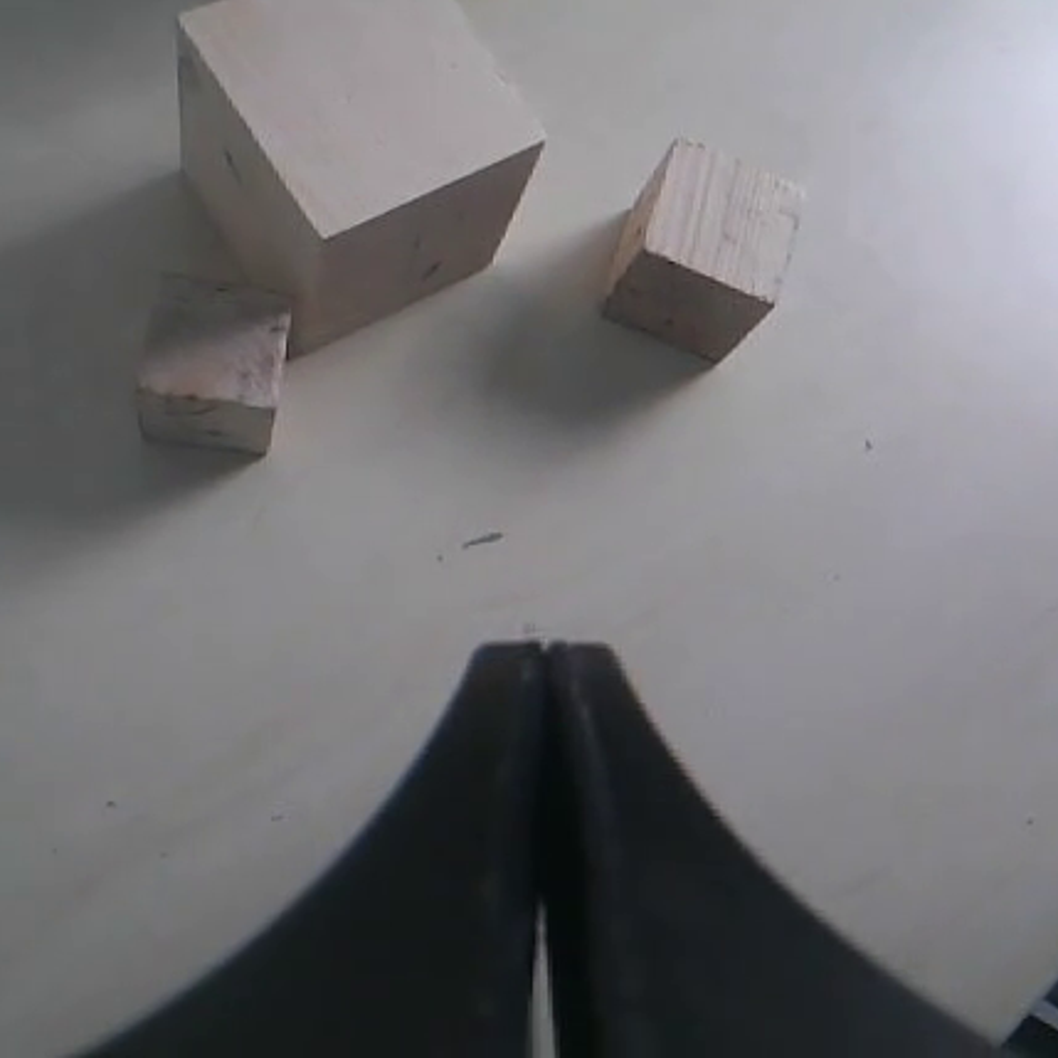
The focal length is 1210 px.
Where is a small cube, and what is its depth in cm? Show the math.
Position in the image: (704, 255)
Endpoints: (668, 340), (742, 163)
Span in the image = sqrt((742 - 668)^2 + (340 - 163)^2) = 192 px
Actual span: about 6.6 cm
Depth = focal length * actual span / span in the image = 1210 * 6.6 / 192 = 41.6 cm
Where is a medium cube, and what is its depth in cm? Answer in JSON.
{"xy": [358, 144], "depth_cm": 34.6}
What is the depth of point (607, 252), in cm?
44.7
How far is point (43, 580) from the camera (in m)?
0.355
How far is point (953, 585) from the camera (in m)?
0.430
